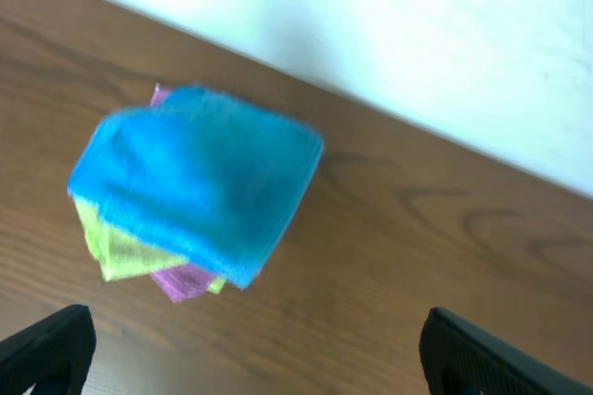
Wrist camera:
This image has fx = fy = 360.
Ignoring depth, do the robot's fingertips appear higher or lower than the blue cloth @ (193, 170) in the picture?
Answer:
Lower
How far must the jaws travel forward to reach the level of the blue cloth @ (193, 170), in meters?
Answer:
Approximately 0.190 meters
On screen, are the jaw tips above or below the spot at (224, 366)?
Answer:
Above
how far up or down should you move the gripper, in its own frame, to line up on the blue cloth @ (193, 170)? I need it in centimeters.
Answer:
Down 3.2 centimeters
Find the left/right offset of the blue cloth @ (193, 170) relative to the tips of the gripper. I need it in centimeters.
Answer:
Left 4.7 centimeters
